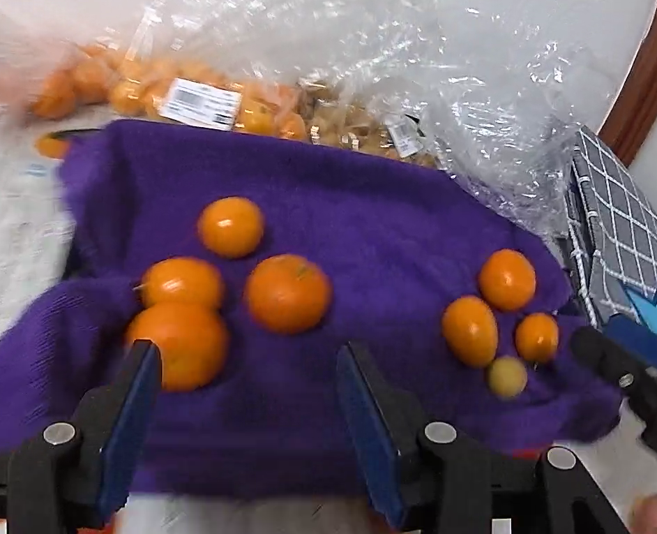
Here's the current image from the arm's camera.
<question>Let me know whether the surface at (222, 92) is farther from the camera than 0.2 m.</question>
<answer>Yep.</answer>
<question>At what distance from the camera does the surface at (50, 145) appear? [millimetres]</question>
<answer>~255 mm.</answer>
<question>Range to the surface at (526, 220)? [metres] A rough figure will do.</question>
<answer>~0.33 m.</answer>
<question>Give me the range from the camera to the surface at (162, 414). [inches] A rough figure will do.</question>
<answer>~7 in.</answer>
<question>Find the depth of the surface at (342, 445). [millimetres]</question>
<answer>~157 mm.</answer>
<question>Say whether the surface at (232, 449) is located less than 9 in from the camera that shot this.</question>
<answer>Yep.</answer>
